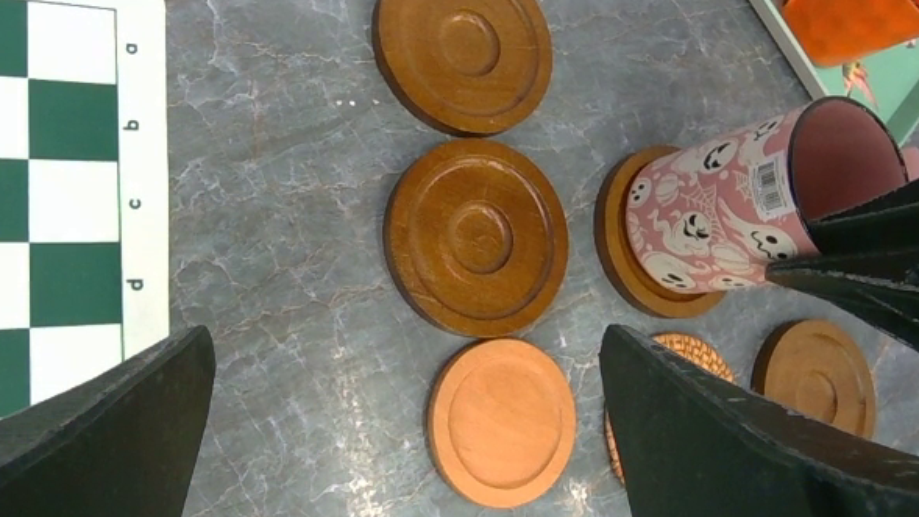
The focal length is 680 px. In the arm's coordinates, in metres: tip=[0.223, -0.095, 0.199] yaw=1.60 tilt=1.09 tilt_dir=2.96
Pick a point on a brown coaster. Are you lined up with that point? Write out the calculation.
Brown coaster: at (475, 217)
Where the gripper would land if lowered straight down: (261, 361)
Gap right in the image ≈ 0.112 m
Gap up in the image ≈ 0.079 m
Image right, in the arm's axes = (cos(yaw), sin(yaw)) = (cos(1.60), sin(1.60)) = (-0.029, 1.000)
Image up, in the arm's axes = (-sin(yaw), cos(yaw)) = (-1.000, -0.029)
Move = gap right × image right + gap up × image up = 0.112 × (-0.029, 1.000) + 0.079 × (-1.000, -0.029) = (-0.082, 0.110) m
Target = tip + move = (0.223, -0.095) + (-0.082, 0.110) = (0.141, 0.015) m
Length of the move = √((-0.082)² + 0.110²) = 0.137 m
Lined up (within 0.02 m)? 0.137 ≥ 0.02, so no
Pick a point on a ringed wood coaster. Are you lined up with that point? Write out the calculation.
Ringed wood coaster: at (461, 36)
Where the gripper would land if lowered straight down: (261, 361)
Gap right in the image ≈ 0.104 m
Gap up in the image ≈ 0.183 m
Image right, in the arm's axes = (cos(yaw), sin(yaw)) = (cos(1.60), sin(1.60)) = (-0.029, 1.000)
Image up, in the arm's axes = (-sin(yaw), cos(yaw)) = (-1.000, -0.029)
Move = gap right × image right + gap up × image up = 0.104 × (-0.029, 1.000) + 0.183 × (-1.000, -0.029) = (-0.186, 0.099) m
Target = tip + move = (0.223, -0.095) + (-0.186, 0.099) = (0.037, 0.004) m
Length of the move = √((-0.186)² + 0.099²) = 0.211 m
Lined up (within 0.02 m)? 0.211 ≥ 0.02, so no
